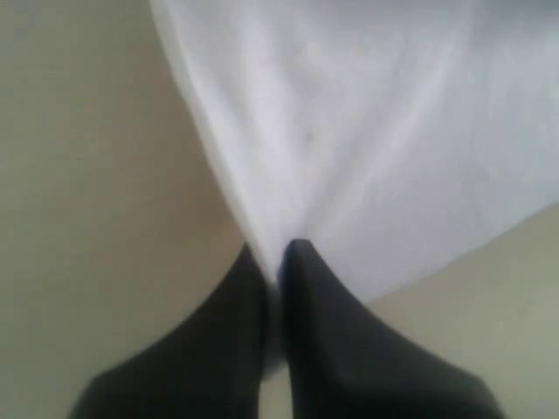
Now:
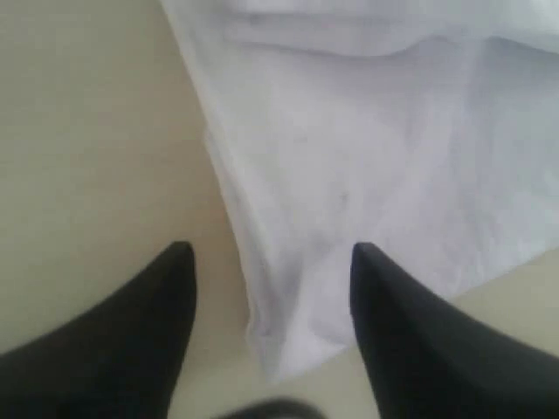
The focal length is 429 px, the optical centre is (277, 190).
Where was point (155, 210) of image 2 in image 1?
[92, 227]
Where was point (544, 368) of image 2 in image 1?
on the gripper
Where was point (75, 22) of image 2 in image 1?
out of view
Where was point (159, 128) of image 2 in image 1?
[91, 133]
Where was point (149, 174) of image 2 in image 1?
[83, 186]
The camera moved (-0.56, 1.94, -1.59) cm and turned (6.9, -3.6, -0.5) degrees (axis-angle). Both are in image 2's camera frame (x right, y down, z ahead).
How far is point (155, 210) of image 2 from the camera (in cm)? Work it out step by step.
In image 1: (92, 227)
Lens distortion: small
With the camera's turn undone = (92, 227) rotated by (-6.9, 3.6, 0.5) degrees = (120, 277)
Disparity in y = 277 - 210 = 67 px
Pixels from centre = 277 - 190 = 87 px
Depth = (focal length · move down - pixels from centre · move ahead) / disparity = (429 · 1.94 - 87 · (-1.59)) / 67 = (832.26 - (-138.33)) / 67 = 970.59 / 67 = 14.5 cm
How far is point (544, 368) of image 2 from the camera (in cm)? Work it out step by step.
In image 1: it moves with the camera, so can't triangulate
Depth ≈ 6.8 cm
